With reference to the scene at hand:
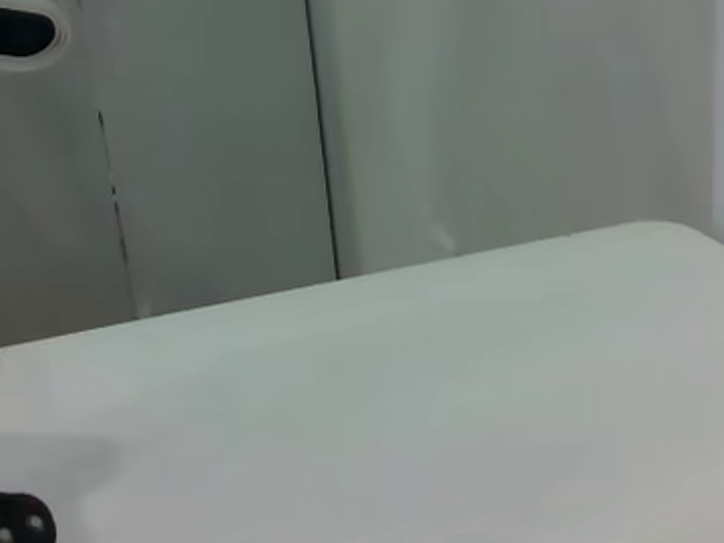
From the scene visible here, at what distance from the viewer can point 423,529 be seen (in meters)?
0.501

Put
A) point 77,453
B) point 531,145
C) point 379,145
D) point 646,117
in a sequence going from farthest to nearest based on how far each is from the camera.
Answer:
point 379,145 → point 531,145 → point 646,117 → point 77,453

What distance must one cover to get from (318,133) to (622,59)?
97.9cm

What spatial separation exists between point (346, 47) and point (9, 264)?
0.650m

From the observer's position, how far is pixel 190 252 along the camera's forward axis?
1992 mm

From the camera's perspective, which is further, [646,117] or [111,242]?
[111,242]

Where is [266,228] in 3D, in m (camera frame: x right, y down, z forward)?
(-0.158, -0.072, 2.009)

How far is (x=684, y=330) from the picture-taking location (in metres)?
0.649

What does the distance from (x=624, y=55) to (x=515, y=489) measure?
0.595m

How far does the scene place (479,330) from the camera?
664mm

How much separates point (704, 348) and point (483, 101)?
0.731 metres

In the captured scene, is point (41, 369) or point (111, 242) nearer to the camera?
point (41, 369)

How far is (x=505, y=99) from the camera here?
4.167ft

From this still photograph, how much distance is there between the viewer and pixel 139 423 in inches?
23.42

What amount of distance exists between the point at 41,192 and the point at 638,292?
4.517 ft

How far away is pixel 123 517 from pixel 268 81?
145.7 cm

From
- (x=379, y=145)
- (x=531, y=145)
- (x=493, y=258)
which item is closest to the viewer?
(x=493, y=258)

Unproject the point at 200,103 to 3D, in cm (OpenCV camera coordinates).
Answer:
(-25.6, -26.6, 190.8)

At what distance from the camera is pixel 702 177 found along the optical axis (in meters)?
0.948

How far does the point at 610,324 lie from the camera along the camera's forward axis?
0.659 meters

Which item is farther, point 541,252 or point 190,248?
point 190,248

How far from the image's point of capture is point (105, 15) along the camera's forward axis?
5.988 feet

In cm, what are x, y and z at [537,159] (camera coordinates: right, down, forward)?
(17.7, -11.3, 122.7)
